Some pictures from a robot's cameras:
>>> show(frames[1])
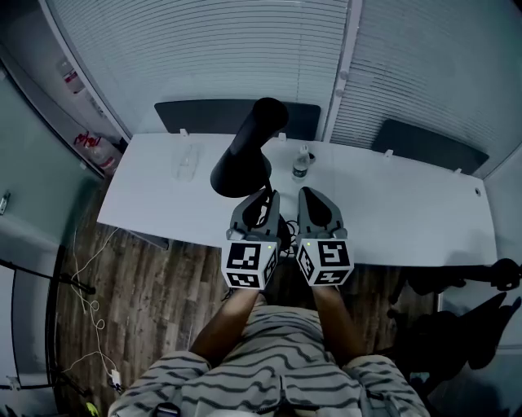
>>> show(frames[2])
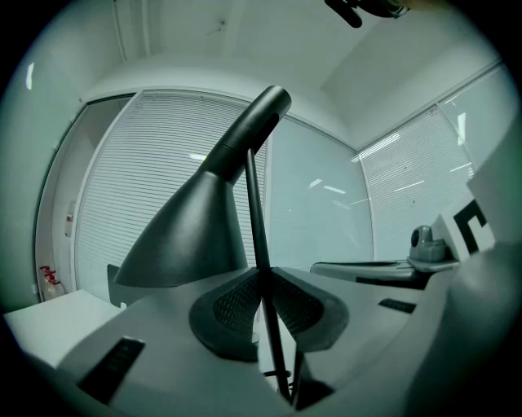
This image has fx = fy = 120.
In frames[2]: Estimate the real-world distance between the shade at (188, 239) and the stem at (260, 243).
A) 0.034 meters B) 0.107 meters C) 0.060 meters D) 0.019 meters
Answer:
C) 0.060 meters
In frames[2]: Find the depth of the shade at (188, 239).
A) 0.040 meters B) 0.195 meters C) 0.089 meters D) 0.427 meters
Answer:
C) 0.089 meters
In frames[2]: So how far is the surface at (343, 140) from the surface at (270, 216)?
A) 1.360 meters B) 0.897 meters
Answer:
A) 1.360 meters
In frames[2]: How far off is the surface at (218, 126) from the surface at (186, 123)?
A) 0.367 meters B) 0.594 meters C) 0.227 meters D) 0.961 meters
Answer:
C) 0.227 meters
